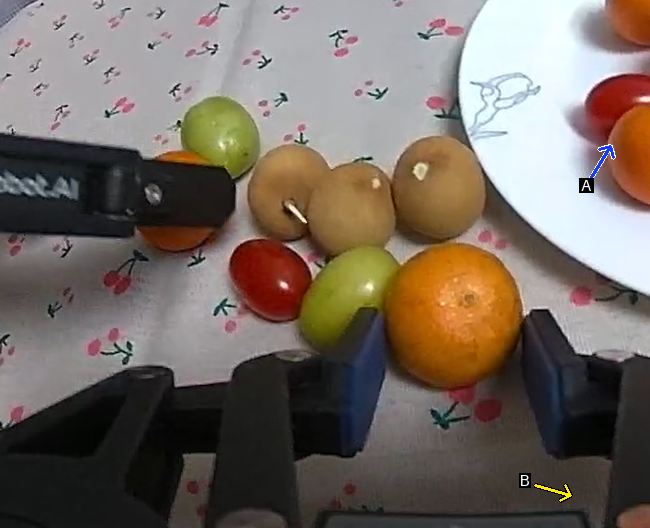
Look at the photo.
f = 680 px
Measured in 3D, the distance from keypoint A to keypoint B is four inches.
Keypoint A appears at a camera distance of seven inches.
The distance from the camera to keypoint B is six inches.
